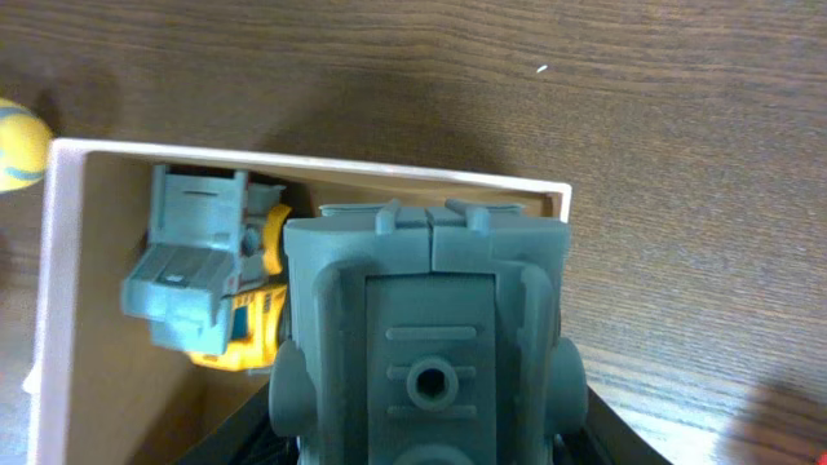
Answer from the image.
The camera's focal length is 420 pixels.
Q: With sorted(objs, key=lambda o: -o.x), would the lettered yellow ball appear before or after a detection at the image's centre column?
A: after
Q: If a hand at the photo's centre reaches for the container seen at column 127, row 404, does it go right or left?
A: left
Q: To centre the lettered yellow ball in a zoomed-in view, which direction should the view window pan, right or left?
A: left
